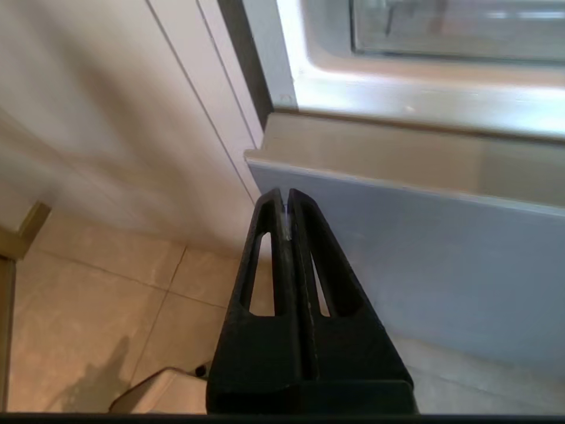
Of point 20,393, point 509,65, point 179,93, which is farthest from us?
point 20,393

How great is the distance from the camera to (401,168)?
0.348 metres

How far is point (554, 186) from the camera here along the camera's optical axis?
32.0cm

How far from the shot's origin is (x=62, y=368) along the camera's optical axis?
1143 mm

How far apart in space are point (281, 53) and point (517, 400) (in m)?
0.988

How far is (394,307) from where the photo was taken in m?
0.740

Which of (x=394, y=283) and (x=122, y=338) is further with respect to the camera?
(x=122, y=338)

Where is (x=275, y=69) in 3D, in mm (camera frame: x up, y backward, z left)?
(131, -352, 8)

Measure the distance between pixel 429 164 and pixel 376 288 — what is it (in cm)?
35.3

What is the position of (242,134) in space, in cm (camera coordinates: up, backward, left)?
(10.3, -50.5, 5.5)

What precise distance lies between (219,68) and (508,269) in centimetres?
38.1

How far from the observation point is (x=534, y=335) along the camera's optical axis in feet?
2.111

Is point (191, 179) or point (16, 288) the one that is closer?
point (191, 179)

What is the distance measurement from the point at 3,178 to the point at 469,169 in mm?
1253

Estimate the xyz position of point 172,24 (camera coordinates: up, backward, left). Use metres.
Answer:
(0.178, -0.355, 0.105)

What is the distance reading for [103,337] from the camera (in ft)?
3.815

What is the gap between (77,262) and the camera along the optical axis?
128.6 cm

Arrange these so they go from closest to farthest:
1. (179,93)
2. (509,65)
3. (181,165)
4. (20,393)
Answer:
(509,65), (179,93), (181,165), (20,393)

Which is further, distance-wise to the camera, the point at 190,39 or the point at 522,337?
the point at 522,337

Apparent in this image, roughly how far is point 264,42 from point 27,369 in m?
1.328

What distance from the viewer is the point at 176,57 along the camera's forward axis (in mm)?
398

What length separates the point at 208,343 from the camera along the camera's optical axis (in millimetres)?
1105

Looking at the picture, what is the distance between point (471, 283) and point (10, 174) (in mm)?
1148
